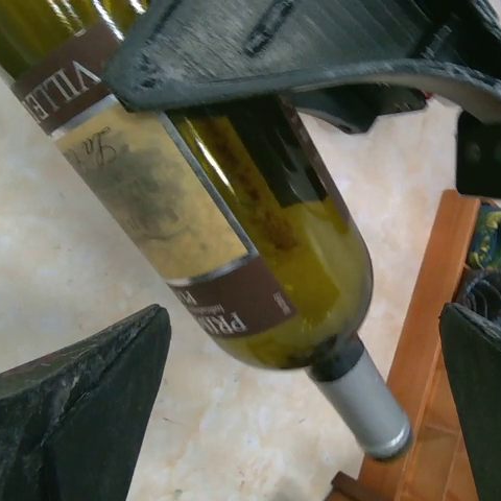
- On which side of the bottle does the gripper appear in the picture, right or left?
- right
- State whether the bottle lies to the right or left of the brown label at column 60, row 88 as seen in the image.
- right
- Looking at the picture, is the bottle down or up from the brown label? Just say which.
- down
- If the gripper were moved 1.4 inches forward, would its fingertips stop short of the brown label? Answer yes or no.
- no
